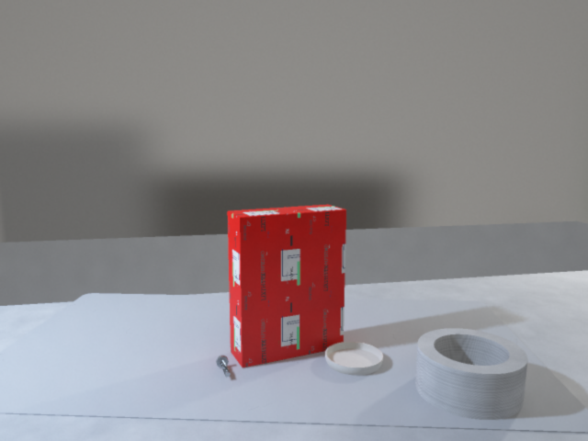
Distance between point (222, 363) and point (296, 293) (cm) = 12 centimeters
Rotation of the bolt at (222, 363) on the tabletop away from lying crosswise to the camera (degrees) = 71°
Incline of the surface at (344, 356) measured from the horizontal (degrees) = 0°
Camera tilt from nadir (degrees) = 80°
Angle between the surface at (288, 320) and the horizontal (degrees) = 90°
